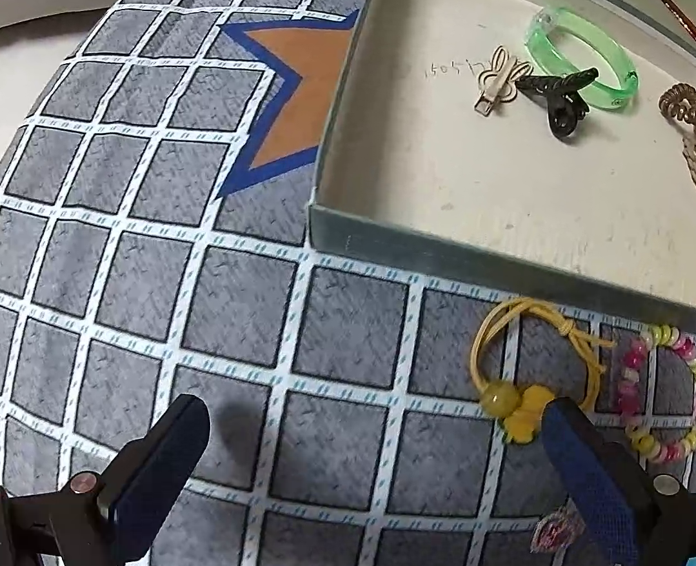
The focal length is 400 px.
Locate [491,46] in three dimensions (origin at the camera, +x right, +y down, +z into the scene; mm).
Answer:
(74, -125, 172)

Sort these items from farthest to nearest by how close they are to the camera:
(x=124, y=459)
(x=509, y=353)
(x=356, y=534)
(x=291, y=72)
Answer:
(x=291, y=72), (x=509, y=353), (x=356, y=534), (x=124, y=459)

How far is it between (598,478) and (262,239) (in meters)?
0.126

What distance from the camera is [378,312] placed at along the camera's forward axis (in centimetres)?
13.5

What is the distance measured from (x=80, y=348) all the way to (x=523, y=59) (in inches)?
9.63

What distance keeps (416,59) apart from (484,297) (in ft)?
0.375

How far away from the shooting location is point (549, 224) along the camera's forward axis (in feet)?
0.482

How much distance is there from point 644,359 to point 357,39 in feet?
0.587

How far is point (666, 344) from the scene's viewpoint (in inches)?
5.43

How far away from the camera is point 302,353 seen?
5.11 inches

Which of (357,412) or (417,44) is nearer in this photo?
(357,412)

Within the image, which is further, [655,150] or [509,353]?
[655,150]

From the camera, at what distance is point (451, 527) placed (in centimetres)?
11.7

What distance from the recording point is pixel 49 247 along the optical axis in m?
0.132

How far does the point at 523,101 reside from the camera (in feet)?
0.534

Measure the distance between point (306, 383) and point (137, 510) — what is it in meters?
0.071

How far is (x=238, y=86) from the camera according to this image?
0.514ft

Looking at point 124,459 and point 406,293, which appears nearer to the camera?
point 124,459

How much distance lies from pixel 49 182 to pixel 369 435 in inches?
6.79

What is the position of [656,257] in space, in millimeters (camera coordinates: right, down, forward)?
(148, -12, 149)

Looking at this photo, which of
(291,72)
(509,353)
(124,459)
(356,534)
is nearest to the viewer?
(124,459)

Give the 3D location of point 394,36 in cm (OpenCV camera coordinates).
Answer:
(2.1, -12.1, 16.7)

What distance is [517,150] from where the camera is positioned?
0.155 metres
